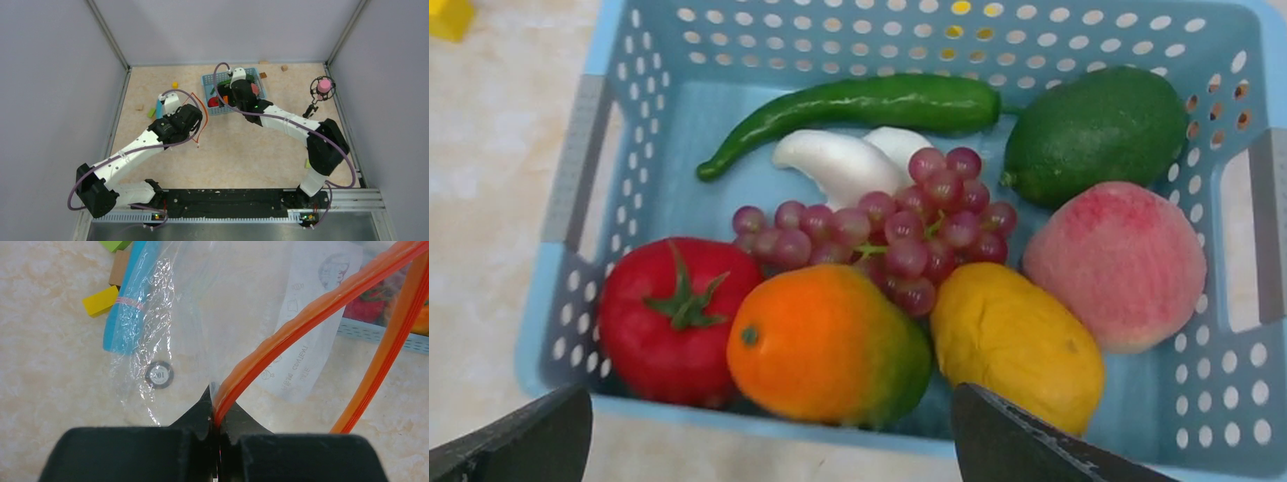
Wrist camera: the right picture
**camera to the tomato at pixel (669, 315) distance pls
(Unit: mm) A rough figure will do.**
Roughly 254 millimetres from the viewpoint.

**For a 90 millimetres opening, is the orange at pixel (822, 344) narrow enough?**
Yes

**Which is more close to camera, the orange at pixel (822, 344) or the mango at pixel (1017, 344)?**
Closer: the orange

